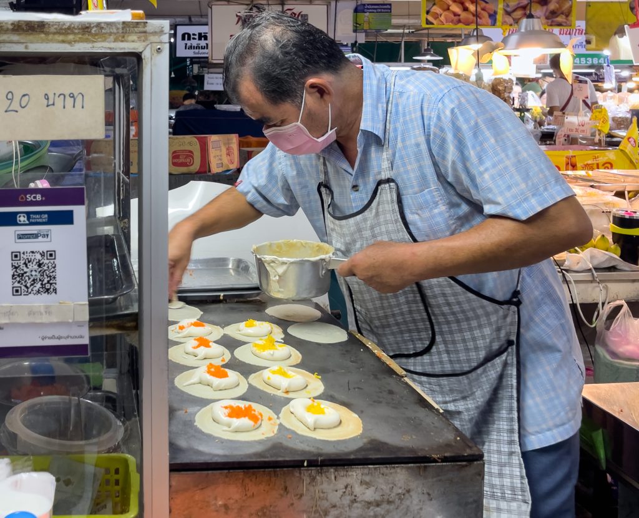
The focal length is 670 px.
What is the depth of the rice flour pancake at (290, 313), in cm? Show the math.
Endpoints: (265, 312), (321, 312)
True size ≈ 20.2 cm
Apparent size = 321 - 265 = 56 px
Distance from the camera = focal length · true size / apparent size = 670 · 20.2 / 56 = 241.7 cm
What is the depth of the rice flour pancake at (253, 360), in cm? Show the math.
Endpoints: (233, 354), (301, 358)
True size ≈ 20.2 cm
Apparent size = √((301 - 233)² + (358 - 354)²) = 68 px
Distance from the camera = focal length · true size / apparent size = 670 · 20.2 / 68 = 199.0 cm
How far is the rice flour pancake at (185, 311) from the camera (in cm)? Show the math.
Endpoints: (168, 312), (202, 312)
True size ≈ 12.4 cm
Apparent size = 202 - 168 = 34 px
Distance from the camera = focal length · true size / apparent size = 670 · 12.4 / 34 = 244.4 cm
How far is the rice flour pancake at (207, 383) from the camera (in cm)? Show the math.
Endpoints: (175, 377), (247, 389)
True size ≈ 18.8 cm
Apparent size = √((247 - 175)² + (389 - 377)²) = 73 px
Distance from the camera = focal length · true size / apparent size = 670 · 18.8 / 73 = 172.5 cm
